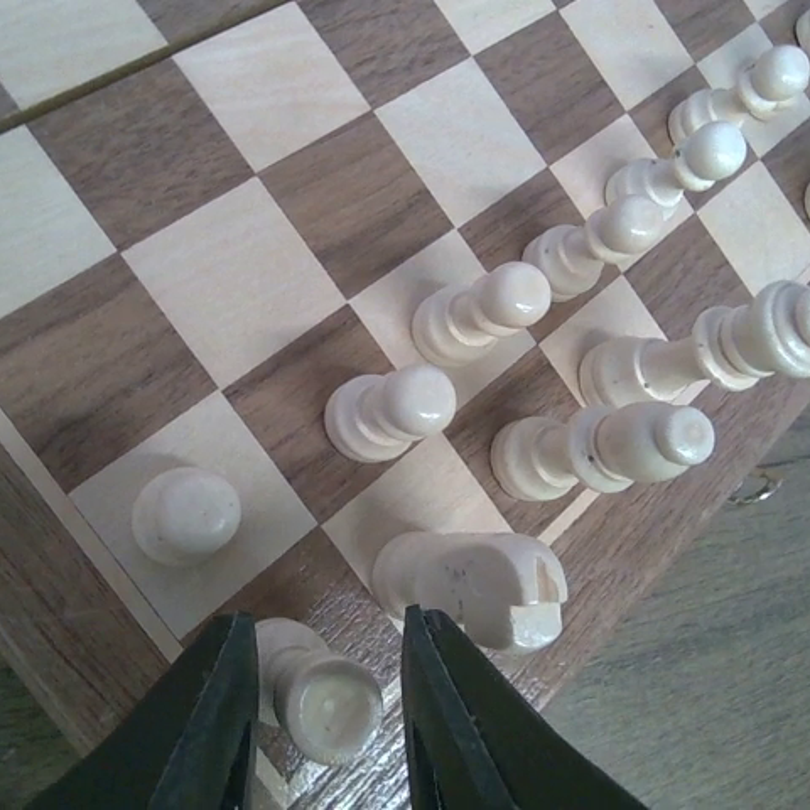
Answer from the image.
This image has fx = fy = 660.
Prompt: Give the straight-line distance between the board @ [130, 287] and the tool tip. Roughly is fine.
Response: 7 centimeters.

